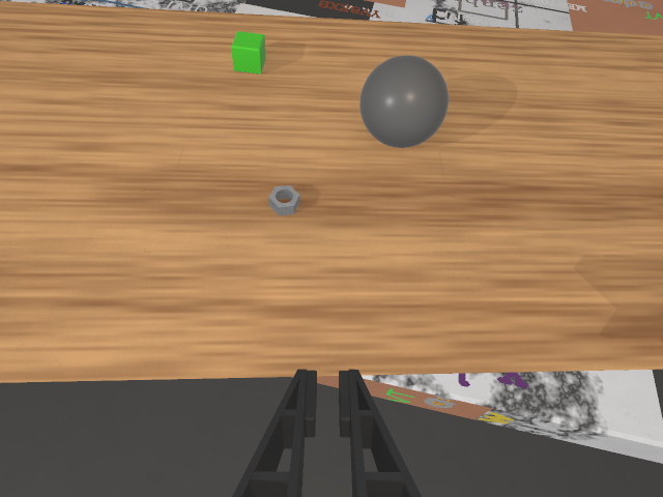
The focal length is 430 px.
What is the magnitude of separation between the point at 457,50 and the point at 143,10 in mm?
269

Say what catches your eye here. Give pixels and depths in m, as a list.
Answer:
- block (249, 52): 0.315 m
- nut (284, 194): 0.262 m
- ball (404, 101): 0.253 m

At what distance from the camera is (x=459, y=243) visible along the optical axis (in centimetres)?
25.7

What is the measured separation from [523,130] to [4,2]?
0.430 meters

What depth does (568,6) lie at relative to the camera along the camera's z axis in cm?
42.5

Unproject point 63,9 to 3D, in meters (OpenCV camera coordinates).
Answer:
(-0.222, -0.198, 0.357)

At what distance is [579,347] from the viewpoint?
0.743ft

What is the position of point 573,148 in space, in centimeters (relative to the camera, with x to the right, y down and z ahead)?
(17.5, -7.2, 31.1)

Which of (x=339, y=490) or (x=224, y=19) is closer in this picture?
(x=224, y=19)

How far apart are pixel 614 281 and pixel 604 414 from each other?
8.2cm

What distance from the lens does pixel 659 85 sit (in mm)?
363

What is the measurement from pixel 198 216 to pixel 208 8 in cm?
22.7

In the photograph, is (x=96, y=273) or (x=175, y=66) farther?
(x=175, y=66)

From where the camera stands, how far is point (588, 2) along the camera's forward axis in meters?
0.433

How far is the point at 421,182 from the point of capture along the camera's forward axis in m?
0.282

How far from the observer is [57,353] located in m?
0.204

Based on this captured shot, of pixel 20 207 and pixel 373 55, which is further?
pixel 373 55

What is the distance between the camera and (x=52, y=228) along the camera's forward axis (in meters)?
0.241
